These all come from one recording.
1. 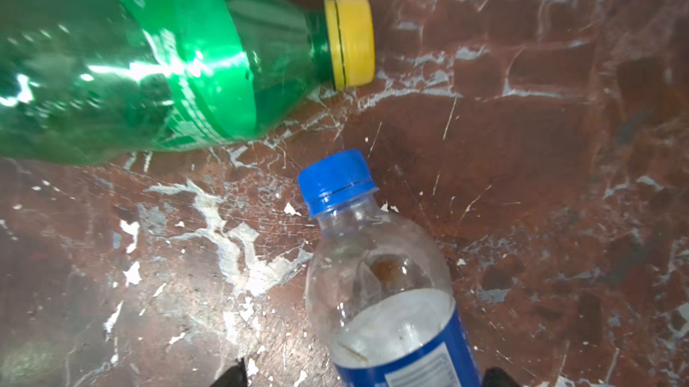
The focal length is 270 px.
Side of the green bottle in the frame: left.
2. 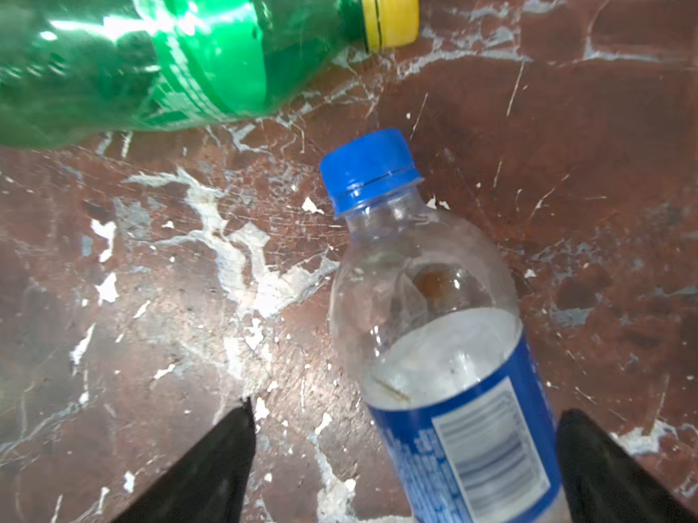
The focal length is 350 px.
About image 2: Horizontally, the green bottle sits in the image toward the left.
